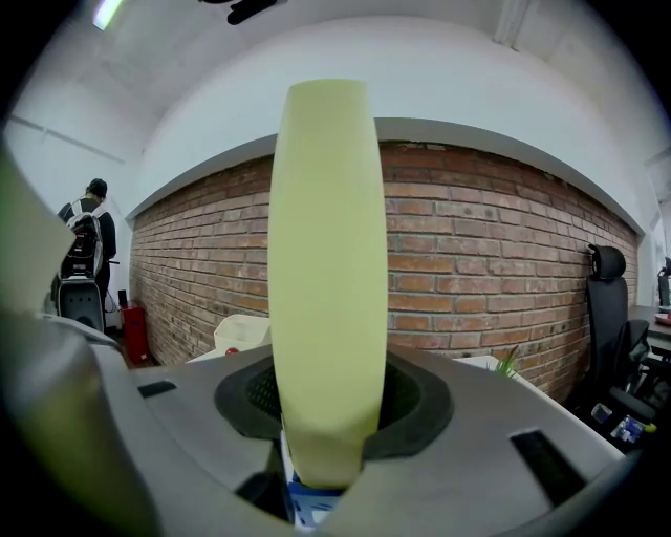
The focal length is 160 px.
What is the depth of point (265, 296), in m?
0.534
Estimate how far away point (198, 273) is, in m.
0.626
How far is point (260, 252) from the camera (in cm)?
54.7
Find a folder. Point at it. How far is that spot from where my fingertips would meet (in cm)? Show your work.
Where the fingertips would meet: pixel (326, 340), depth ≈ 10.7 cm
Folder: pixel (327, 263), depth ≈ 5.6 cm
Ahead = object depth − fingertip depth = 5.6 − 10.7 = -5.1 cm
Right of the fingertips ≈ 0.4 cm
Down from the fingertips ≈ -5.4 cm
Total distance = √(ahead² + right² + down²) = √((-5.1)² + 0.4² + (-5.4)²) = 7.4 cm
